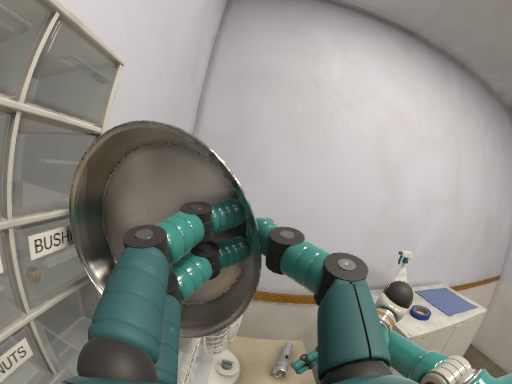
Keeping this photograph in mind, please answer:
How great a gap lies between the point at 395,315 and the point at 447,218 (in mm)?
1214

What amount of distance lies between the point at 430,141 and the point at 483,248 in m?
1.17

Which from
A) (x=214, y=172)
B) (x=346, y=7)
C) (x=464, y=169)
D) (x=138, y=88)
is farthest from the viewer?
(x=464, y=169)

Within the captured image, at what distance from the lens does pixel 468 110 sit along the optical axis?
3.196 ft

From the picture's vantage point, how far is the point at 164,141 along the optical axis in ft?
0.43

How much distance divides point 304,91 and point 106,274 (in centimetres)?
104.9

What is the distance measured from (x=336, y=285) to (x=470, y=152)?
1.81 m

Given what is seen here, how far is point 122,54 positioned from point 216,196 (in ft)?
1.39

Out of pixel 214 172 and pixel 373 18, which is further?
pixel 373 18

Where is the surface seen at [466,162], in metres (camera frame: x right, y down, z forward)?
(1.484, -0.208, 0.995)

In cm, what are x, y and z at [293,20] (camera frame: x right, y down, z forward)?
(20.9, -95.6, 92.6)

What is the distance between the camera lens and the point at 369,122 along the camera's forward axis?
0.97 m

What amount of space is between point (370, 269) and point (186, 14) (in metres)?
1.42

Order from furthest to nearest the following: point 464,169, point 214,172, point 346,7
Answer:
point 464,169, point 346,7, point 214,172

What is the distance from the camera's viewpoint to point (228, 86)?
945 mm

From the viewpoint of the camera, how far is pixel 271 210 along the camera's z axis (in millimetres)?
984

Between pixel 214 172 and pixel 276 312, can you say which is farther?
pixel 276 312

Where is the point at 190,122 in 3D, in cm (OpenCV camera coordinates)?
(-29.0, -30.7, 89.2)

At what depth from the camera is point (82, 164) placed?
0.12m

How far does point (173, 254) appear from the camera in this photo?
0.254 feet

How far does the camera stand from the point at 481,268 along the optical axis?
1.06 m

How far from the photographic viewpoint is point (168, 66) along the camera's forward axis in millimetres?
547

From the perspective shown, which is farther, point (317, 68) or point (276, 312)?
point (276, 312)
